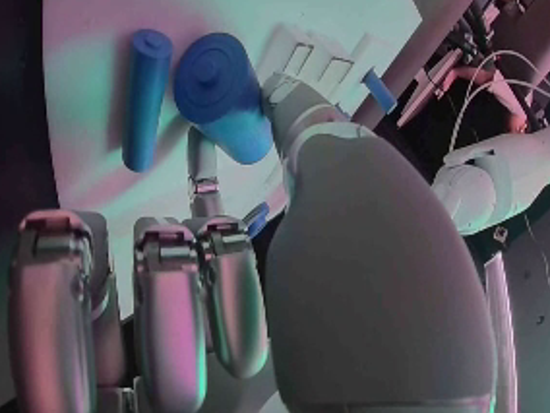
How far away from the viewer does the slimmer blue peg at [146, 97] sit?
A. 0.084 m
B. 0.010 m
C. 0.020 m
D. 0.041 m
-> A.
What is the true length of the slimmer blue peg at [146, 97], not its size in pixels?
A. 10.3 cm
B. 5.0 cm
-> B.
